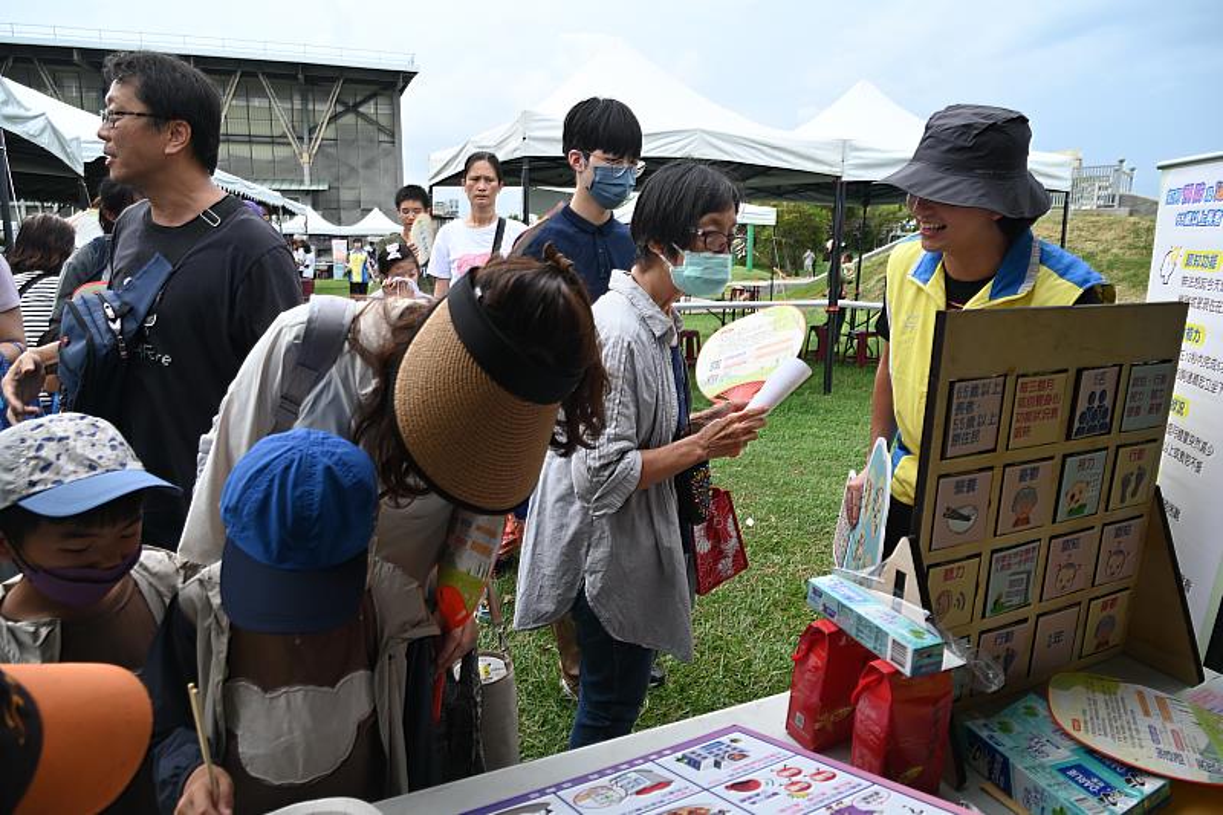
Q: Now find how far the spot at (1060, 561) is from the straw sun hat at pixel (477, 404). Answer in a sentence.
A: My estimate is 1.07 m.
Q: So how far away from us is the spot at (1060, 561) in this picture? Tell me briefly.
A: 1.60 m, roughly.
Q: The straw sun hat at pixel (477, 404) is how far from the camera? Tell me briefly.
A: 1.15 m.
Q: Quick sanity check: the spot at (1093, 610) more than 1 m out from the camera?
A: Yes.
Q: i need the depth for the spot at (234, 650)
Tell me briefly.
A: Looks like 1.25 m.
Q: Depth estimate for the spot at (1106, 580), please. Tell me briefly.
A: Somewhere near 1.68 m.
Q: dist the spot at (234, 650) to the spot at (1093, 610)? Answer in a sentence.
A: It's about 1.44 m.
